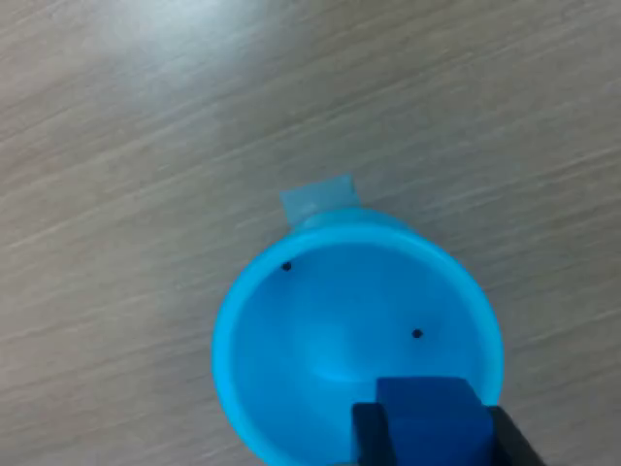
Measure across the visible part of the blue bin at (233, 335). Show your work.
Actual span ≈ 9.7 cm
Opposite edges: (216, 383), (474, 281)
Span in pixels = √((474 - 216)² + (383 - 281)²) = 277 px
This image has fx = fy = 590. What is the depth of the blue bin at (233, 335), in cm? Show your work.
Depth = focal length × actual span / span in pixels = 590 × 9.7 / 277 = 20.7 cm
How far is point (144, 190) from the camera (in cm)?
27.0
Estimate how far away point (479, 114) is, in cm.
25.2
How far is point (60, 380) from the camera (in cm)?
29.6
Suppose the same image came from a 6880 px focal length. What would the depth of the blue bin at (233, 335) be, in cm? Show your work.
Depth = focal length × actual span / span in pixels = 6880 × 9.7 / 277 = 240.9 cm
